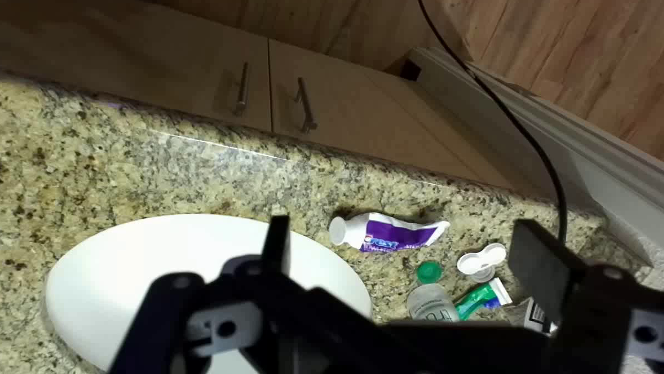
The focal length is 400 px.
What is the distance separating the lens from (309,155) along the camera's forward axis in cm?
43.0

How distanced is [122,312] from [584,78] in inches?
58.78

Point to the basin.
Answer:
(197, 240)

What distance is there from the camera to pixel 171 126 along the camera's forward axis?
39.4 centimetres

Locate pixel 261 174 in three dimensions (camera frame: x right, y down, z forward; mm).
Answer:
(-75, -13, 429)

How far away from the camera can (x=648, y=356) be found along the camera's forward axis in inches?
4.58

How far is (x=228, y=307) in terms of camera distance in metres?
0.111

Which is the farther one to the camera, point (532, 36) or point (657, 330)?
point (532, 36)

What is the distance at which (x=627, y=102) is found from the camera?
143.8 cm

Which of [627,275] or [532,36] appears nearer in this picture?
[627,275]

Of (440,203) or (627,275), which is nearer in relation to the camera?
(627,275)

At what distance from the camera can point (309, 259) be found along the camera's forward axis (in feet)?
1.620

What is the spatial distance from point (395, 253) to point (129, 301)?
1.098 ft

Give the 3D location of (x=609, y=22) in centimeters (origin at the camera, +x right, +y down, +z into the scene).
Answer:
(86.9, -51.5, 127.7)

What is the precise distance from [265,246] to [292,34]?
1070 mm

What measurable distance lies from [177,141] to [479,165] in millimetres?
406

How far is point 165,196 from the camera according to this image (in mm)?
426

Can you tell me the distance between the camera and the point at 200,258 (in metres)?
0.476
